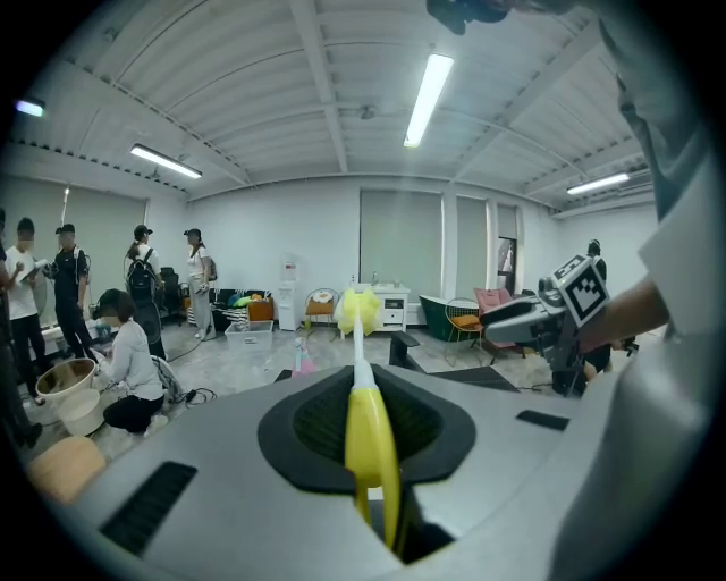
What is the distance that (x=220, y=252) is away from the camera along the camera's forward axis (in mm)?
2852

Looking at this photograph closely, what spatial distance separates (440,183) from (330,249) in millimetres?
2357

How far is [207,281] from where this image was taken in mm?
1966

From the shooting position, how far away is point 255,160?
2139mm

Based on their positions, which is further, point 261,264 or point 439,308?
point 261,264

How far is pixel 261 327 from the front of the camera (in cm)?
227.0

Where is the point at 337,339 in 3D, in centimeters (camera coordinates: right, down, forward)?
(-36.3, 84.7, 252.2)

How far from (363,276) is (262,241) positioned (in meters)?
1.97

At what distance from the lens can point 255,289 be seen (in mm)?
2944

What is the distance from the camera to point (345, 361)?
1.95m

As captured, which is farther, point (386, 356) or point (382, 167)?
point (382, 167)

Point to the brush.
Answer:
[365,422]

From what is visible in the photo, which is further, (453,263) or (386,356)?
(453,263)

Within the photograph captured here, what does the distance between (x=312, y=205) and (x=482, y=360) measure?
3.50 m

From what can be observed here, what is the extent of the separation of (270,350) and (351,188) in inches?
112.18

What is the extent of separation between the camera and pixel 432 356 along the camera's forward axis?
6.554ft

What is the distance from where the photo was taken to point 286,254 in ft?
8.80

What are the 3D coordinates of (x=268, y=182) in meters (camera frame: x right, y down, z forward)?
(-1.667, -1.840, 2.576)
